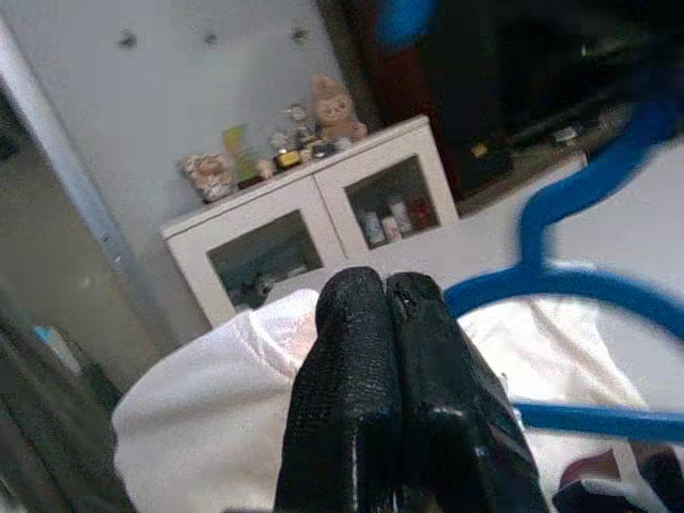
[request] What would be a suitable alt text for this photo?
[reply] A tilted view past black gripper fingers shows white fabric, a blue hanger and a white cabinet with figurines on top.
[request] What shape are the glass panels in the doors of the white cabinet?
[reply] The glass panels are rectangular.
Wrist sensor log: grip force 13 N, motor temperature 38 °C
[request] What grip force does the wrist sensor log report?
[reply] The log reports a grip force of 13 N.
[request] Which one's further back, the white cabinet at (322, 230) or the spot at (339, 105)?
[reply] The spot at (339, 105) sits farther back.
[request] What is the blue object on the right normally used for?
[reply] Hanging up clothes
